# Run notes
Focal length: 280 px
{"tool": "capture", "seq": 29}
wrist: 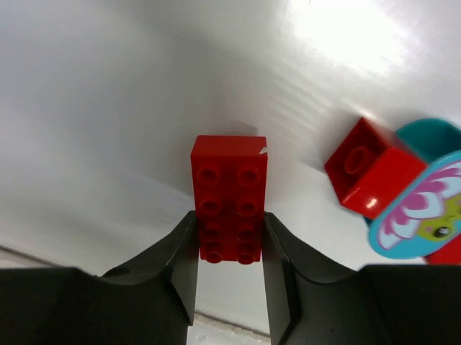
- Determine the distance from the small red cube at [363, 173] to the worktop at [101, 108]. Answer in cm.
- It's about 12.0 cm.
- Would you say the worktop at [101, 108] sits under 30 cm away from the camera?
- Yes.
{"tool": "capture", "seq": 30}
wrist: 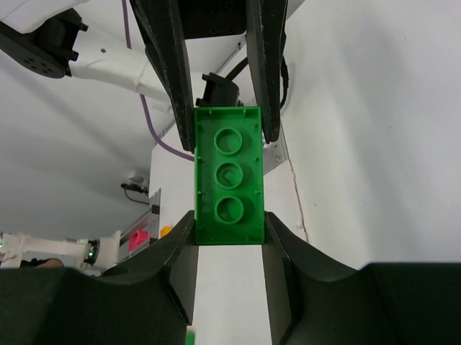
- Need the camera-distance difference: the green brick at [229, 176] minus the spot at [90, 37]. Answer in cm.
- I'd say -26.9 cm.
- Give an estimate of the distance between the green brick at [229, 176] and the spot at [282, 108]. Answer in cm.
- The distance is about 46.0 cm.
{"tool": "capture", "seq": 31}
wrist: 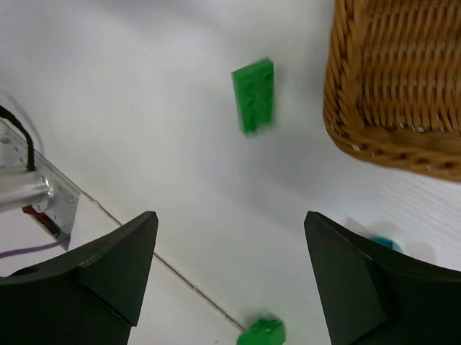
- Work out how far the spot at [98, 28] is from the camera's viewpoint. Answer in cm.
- I'd say 34.4 cm.
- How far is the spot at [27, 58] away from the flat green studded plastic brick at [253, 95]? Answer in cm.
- 40.0 cm or so.
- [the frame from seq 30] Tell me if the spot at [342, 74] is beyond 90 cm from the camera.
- No.
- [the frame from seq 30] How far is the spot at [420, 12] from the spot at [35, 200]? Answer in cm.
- approx 159.3 cm
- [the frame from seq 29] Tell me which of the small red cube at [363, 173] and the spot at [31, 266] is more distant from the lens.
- The spot at [31, 266], by depth.
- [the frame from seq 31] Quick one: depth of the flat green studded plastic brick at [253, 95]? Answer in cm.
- 21.9 cm.
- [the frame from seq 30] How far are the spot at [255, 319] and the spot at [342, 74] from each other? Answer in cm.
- It comes to 42.3 cm.
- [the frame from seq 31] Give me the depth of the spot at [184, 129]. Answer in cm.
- Around 31.9 cm.
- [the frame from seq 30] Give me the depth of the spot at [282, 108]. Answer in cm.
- Around 56.2 cm.
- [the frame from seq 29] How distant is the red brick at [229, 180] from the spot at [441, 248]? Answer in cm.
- They're about 10.6 cm apart.
